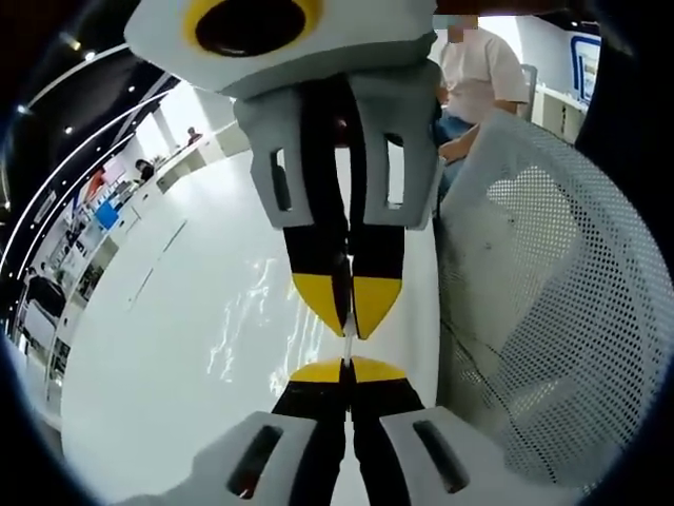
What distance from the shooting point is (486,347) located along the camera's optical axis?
0.460 ft

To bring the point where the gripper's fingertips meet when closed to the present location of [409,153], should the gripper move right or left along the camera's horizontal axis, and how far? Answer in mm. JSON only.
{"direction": "right", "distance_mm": 25}

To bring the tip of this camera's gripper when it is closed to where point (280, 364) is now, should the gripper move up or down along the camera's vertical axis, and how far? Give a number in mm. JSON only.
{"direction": "down", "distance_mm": 56}

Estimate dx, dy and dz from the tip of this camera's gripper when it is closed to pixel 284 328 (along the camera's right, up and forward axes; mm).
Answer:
(-57, -27, 92)

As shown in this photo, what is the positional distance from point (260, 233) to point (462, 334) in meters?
0.314

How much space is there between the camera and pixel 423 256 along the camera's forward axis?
0.235 metres

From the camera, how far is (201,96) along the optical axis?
3323 millimetres

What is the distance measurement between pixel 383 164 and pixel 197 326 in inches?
11.79

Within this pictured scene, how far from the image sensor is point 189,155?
2.512m

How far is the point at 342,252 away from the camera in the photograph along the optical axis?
0.104 meters

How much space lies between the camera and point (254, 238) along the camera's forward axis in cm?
33.8

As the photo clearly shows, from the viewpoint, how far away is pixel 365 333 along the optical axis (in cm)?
11.0

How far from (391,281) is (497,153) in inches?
6.96

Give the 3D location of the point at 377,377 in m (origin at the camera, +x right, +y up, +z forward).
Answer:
(0.015, -0.054, 0.085)

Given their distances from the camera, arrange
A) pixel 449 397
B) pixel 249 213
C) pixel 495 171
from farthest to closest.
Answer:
pixel 249 213
pixel 495 171
pixel 449 397

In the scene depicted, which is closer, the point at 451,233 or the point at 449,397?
the point at 449,397

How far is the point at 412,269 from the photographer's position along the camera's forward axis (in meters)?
0.228

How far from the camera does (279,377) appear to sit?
0.180 metres

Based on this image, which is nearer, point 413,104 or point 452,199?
point 413,104

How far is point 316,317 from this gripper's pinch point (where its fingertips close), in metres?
0.097

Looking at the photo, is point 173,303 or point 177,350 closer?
point 177,350

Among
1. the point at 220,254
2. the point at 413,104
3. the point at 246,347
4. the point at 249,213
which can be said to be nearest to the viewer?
the point at 413,104

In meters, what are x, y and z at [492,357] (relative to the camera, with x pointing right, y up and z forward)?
(0.116, -0.081, 0.130)

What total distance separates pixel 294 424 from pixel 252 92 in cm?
11.5

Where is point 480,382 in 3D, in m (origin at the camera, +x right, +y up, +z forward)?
(0.108, -0.101, 0.128)

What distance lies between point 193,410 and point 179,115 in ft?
21.106

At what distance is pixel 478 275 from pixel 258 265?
0.267 meters
